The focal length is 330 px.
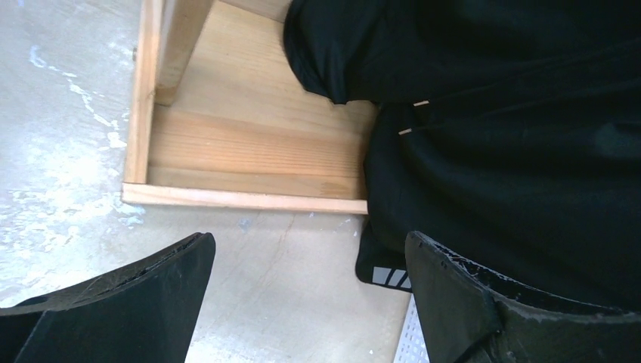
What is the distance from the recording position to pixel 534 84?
0.226m

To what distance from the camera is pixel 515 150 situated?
0.238m

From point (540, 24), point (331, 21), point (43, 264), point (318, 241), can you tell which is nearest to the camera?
point (540, 24)

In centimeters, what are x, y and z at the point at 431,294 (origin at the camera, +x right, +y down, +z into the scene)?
(3.7, 3.8, 11.2)

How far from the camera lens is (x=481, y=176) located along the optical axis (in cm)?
25.8

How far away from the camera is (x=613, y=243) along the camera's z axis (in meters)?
0.185

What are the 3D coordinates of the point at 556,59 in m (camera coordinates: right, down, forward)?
(0.155, -0.084, 0.215)

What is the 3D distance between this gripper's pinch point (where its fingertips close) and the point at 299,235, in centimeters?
25.0

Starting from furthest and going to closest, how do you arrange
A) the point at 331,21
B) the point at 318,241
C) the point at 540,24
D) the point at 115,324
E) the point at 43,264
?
the point at 318,241, the point at 331,21, the point at 43,264, the point at 540,24, the point at 115,324

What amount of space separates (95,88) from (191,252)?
0.851 feet

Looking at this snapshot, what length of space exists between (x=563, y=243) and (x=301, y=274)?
27.0 cm

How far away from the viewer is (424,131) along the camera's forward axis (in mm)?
306

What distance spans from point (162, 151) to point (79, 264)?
0.122 meters

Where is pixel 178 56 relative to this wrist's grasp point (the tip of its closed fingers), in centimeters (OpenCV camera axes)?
(-8.9, -10.9, 6.4)

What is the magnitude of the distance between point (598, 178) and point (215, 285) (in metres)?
0.337

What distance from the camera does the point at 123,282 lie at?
8.5 centimetres

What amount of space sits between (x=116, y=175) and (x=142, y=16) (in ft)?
0.472

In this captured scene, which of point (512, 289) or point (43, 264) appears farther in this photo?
point (43, 264)

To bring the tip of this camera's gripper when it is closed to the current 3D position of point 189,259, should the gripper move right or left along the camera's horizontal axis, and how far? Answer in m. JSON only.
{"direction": "left", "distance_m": 0.043}

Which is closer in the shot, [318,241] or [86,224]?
[86,224]

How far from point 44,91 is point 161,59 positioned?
0.443 ft

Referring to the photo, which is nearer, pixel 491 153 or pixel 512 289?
pixel 512 289

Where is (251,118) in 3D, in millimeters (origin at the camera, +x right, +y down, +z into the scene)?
(-84, -75, 367)

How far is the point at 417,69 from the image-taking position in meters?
0.301

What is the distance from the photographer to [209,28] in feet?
1.131

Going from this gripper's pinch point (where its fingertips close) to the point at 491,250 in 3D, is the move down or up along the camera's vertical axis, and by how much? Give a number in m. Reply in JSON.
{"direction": "down", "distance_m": 0.027}

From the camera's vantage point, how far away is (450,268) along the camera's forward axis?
9.7 centimetres
